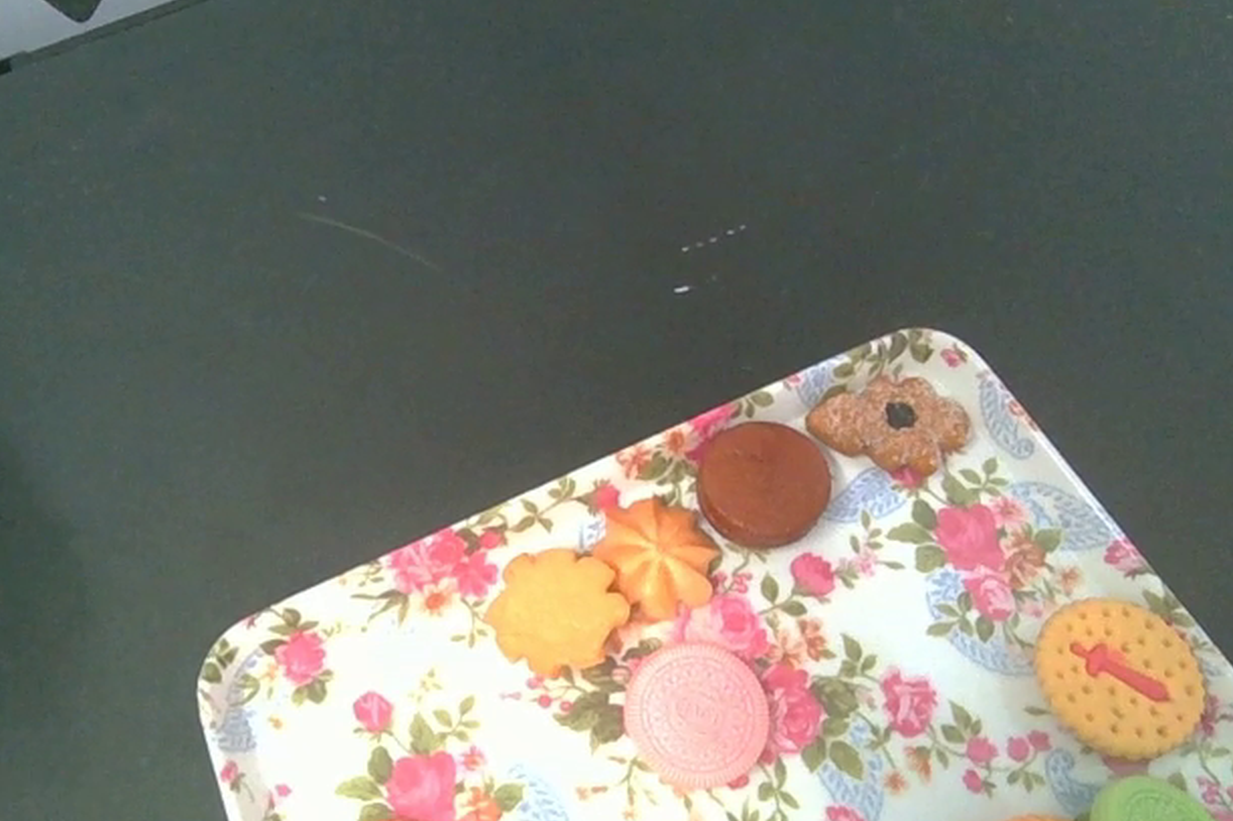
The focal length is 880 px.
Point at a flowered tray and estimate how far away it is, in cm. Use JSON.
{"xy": [376, 721], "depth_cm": 28.4}
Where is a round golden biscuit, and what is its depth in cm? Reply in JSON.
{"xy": [1118, 664], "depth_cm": 26.6}
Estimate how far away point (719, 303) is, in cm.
35.1
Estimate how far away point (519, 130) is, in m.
0.397
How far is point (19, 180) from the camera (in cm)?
39.9
